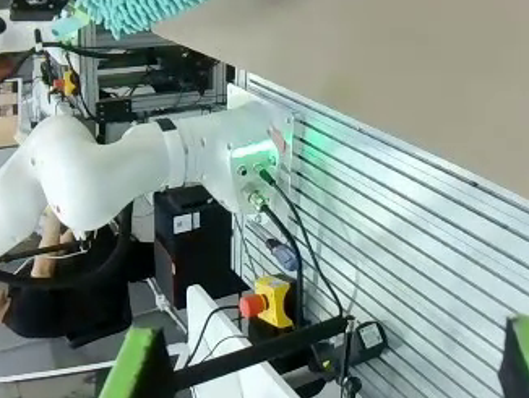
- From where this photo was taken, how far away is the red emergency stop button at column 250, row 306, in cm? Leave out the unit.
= 100.3
